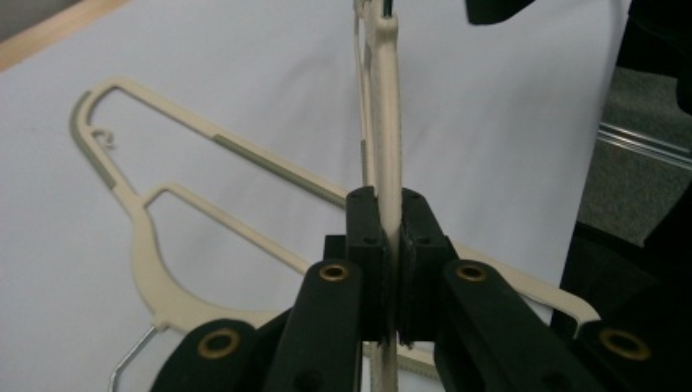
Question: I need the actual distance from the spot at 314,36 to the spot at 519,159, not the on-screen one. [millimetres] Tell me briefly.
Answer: The Euclidean distance from the spot at 314,36 to the spot at 519,159 measures 231mm.

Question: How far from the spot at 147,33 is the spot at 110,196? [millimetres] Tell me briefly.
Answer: The vector from the spot at 110,196 to the spot at 147,33 has a length of 210mm.

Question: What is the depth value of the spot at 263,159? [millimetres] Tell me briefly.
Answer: The spot at 263,159 appears at a camera distance of 263mm.

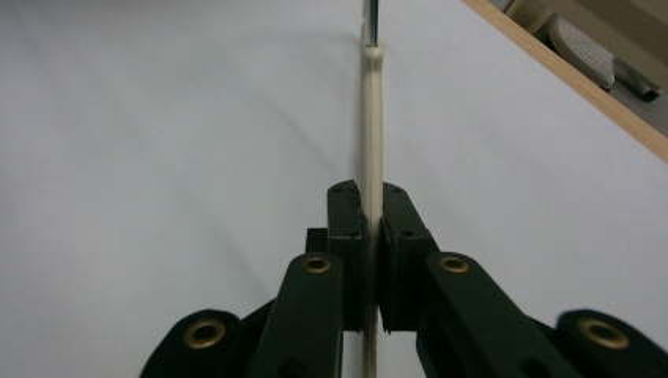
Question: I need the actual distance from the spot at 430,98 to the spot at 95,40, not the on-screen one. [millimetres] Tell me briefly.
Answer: The Euclidean distance from the spot at 430,98 to the spot at 95,40 measures 252mm.

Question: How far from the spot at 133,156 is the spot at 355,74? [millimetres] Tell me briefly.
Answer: The vector from the spot at 355,74 to the spot at 133,156 has a length of 174mm.

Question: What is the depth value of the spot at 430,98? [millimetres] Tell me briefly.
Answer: The spot at 430,98 appears at a camera distance of 288mm.

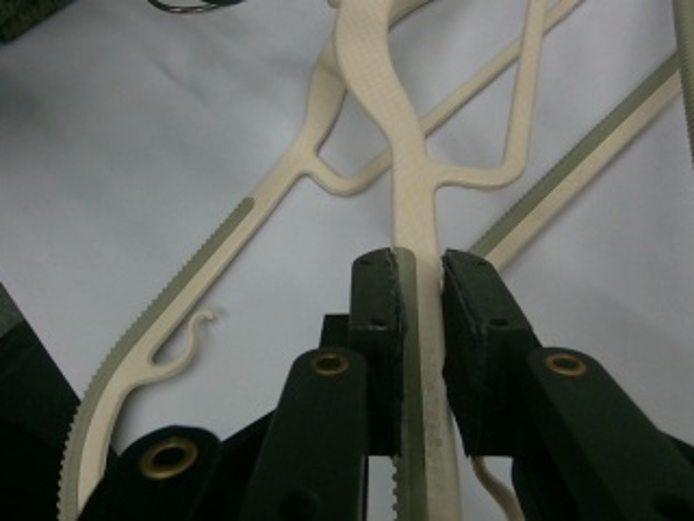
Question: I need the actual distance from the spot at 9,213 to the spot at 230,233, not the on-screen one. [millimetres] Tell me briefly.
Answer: The Euclidean distance from the spot at 9,213 to the spot at 230,233 measures 99mm.

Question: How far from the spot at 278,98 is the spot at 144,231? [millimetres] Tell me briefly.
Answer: The vector from the spot at 144,231 to the spot at 278,98 has a length of 77mm.

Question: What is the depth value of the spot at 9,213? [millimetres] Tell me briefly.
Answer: The spot at 9,213 appears at a camera distance of 200mm.

